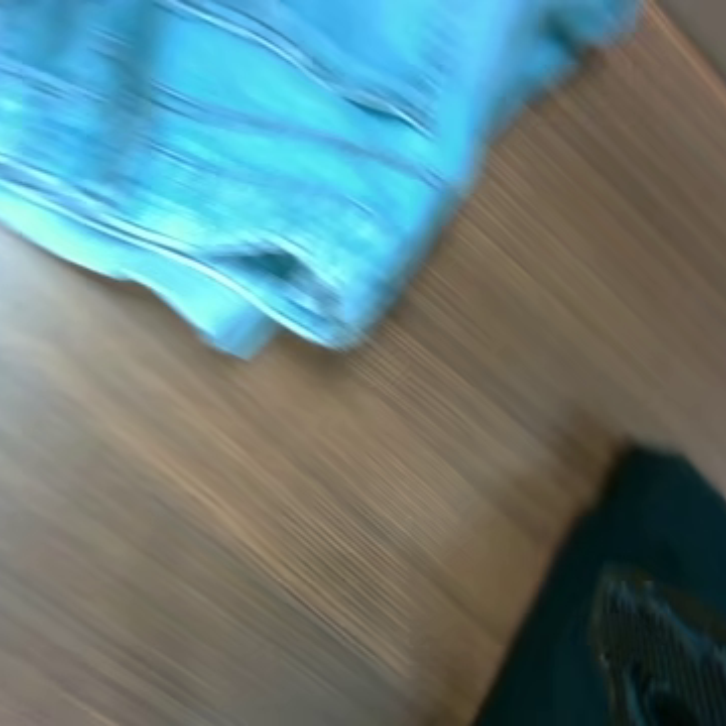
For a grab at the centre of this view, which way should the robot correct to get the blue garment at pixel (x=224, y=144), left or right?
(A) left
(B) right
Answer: (A) left
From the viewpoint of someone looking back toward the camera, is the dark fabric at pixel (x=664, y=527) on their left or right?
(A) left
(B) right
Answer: (A) left
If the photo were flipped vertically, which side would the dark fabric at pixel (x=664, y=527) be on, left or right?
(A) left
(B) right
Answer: (B) right
